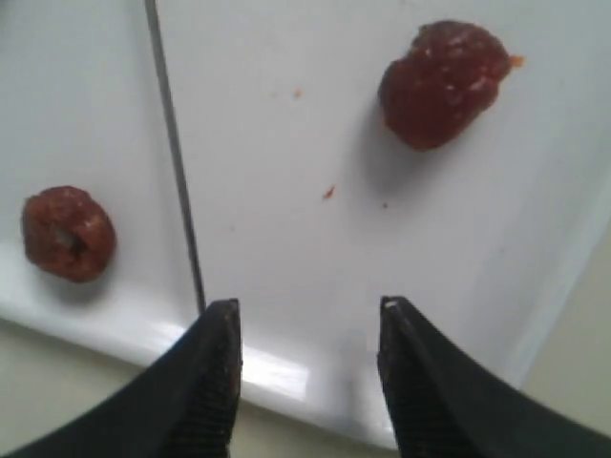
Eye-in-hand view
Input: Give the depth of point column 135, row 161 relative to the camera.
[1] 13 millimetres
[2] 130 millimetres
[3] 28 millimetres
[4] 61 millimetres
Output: 2
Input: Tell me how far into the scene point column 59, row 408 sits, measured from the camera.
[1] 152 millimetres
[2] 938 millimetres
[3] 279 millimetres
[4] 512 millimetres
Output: 1
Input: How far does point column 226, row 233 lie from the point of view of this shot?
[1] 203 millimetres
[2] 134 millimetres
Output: 2
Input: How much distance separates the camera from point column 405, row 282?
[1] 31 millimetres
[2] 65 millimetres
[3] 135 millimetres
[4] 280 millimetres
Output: 3
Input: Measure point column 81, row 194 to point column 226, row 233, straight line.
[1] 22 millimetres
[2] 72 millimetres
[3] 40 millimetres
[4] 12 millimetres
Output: 3
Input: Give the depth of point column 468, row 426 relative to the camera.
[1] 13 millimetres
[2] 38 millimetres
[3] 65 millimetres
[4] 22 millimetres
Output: 3
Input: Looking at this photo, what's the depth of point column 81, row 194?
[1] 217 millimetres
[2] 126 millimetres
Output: 2
